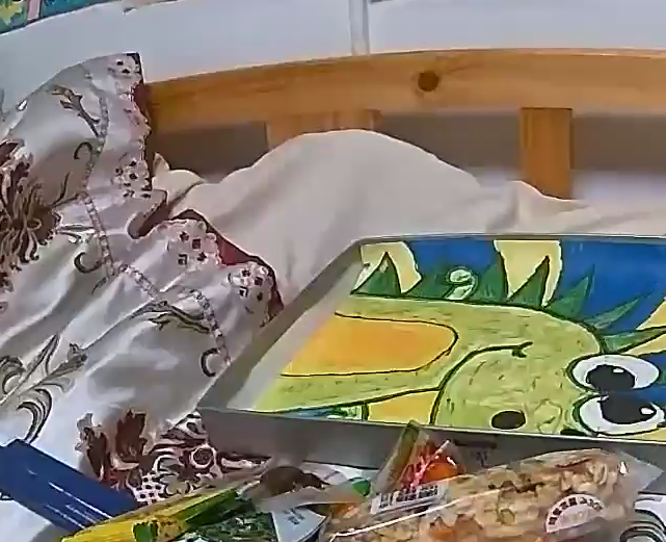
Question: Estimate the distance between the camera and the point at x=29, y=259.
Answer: Approximately 64.7 cm

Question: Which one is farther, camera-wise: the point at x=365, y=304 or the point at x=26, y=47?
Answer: The point at x=26, y=47

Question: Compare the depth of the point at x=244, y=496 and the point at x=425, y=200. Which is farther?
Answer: The point at x=425, y=200

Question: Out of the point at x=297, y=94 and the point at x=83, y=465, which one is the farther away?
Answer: The point at x=297, y=94

